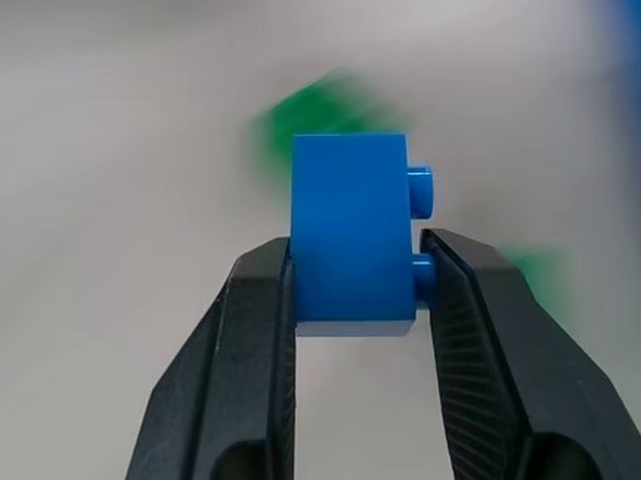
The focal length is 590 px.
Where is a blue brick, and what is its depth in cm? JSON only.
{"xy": [352, 238], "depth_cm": 9.3}
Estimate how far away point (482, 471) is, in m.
0.067
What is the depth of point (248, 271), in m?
0.079
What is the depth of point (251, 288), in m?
0.074
